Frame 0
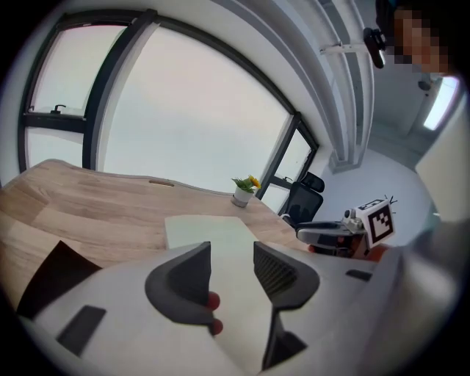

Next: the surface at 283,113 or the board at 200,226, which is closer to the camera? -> the board at 200,226
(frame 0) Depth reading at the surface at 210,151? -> about 0.929 m
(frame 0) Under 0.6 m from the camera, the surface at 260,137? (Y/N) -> N
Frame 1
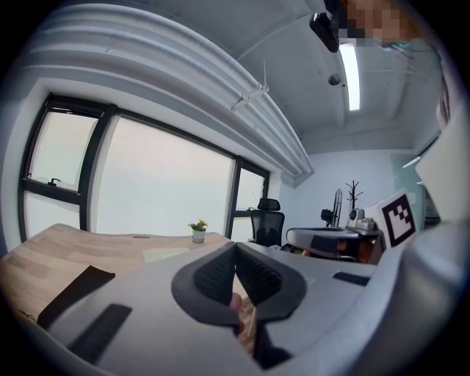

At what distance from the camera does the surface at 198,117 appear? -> about 0.955 m
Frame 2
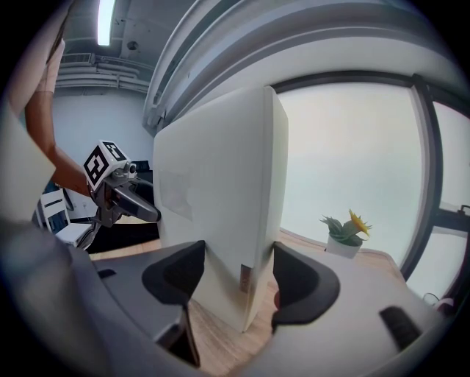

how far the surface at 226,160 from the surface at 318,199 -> about 0.832 m
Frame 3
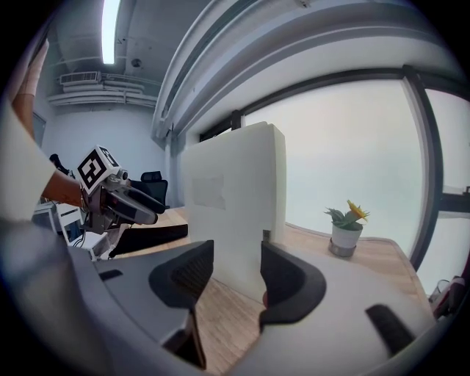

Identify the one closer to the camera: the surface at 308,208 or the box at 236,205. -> the box at 236,205
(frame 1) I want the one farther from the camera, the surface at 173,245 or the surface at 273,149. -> the surface at 273,149
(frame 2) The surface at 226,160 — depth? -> about 0.082 m
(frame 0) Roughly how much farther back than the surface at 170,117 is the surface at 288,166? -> about 0.881 m
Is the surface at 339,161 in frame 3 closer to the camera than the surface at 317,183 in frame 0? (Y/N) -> Y
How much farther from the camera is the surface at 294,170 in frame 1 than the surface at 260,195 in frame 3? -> 2.473 m
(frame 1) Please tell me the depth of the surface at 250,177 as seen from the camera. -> about 1.955 m
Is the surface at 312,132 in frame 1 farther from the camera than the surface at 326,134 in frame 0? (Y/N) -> Y
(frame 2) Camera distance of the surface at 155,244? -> about 0.329 m
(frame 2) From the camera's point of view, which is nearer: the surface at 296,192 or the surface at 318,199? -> the surface at 318,199
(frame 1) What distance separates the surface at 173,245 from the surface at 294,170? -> about 2.874 m
